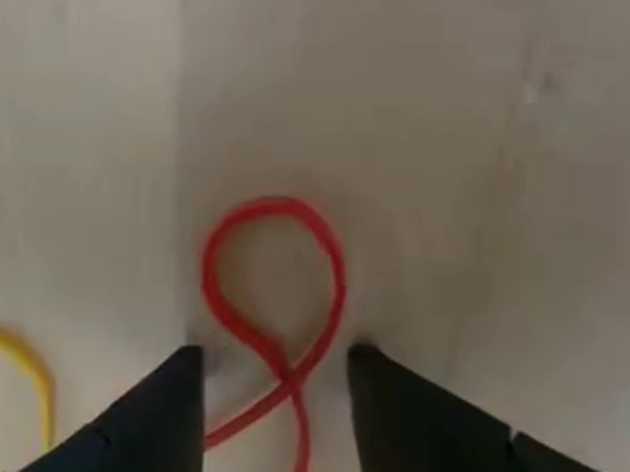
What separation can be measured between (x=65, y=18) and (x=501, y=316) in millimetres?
69

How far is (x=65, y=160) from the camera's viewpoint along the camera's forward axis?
3.13 inches

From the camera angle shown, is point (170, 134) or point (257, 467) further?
point (257, 467)

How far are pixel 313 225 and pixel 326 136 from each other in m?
0.012

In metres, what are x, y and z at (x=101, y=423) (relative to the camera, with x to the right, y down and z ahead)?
(-0.026, 0.023, 0.071)

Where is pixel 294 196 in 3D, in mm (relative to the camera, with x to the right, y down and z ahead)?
(-3, -5, 82)

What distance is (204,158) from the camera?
80 millimetres

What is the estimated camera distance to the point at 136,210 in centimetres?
8.3

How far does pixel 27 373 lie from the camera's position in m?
0.093

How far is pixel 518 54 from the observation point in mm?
76

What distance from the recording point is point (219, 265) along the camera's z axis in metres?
0.086

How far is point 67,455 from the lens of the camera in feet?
0.203

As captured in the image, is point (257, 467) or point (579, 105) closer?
point (579, 105)

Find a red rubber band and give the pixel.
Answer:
(271, 301)

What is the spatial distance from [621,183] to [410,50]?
0.031 metres

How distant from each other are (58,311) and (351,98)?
53mm

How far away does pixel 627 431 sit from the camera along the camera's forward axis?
97 mm
